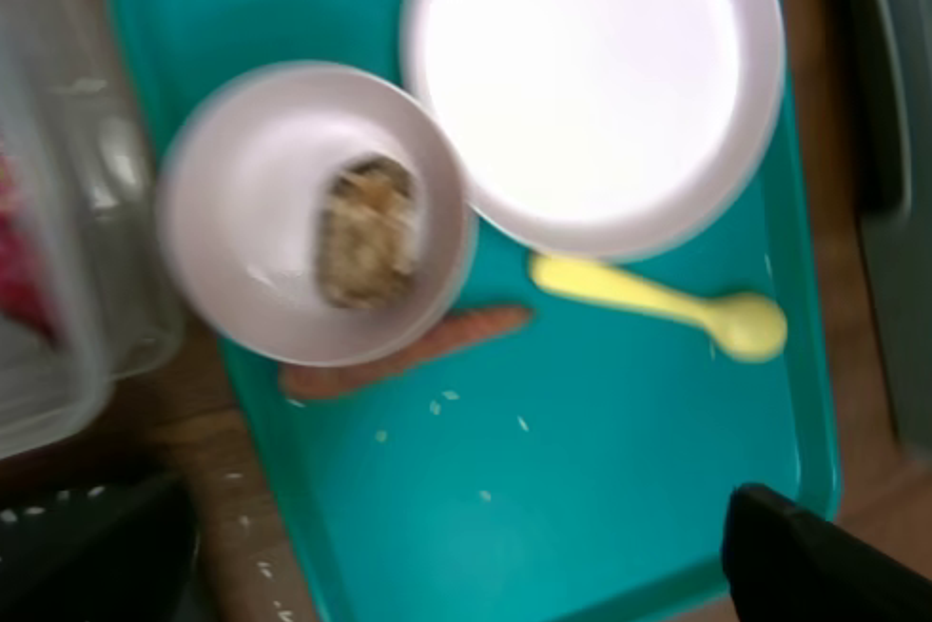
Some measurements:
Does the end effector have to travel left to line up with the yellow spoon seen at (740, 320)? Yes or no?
no

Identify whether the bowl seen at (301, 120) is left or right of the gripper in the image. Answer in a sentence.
The side of the gripper that the bowl seen at (301, 120) is on is the left.

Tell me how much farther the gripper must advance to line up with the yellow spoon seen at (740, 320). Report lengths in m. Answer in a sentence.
Measured along the approach axis, the fingertips are short of the yellow spoon seen at (740, 320) by 0.222 m.

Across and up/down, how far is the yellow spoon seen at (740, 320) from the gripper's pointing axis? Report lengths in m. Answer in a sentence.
The in-plane displacement from the gripper axis to the yellow spoon seen at (740, 320) amounts to 0.151 m to the right and 0.092 m down.

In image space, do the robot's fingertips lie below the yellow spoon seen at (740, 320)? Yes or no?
Yes.

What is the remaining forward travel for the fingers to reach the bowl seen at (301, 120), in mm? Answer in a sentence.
The forward distance from the fingertips along the gripper's axis to the bowl seen at (301, 120) is 192 mm.

